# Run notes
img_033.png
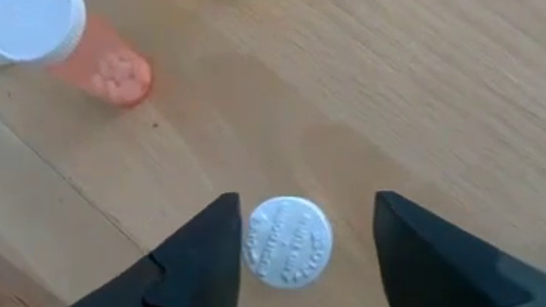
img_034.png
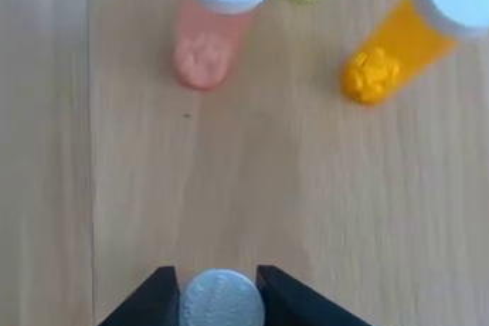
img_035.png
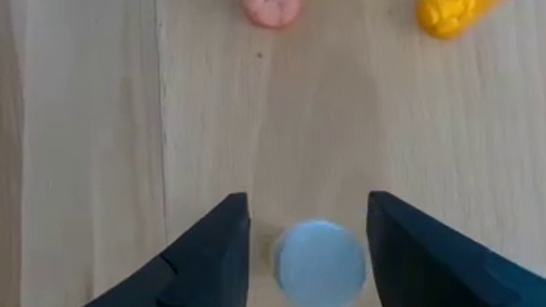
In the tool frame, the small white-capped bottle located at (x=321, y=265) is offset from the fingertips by 0.000 m right, 0.007 m down and 0.011 m back.
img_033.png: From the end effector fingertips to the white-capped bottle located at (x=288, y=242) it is 0.011 m.
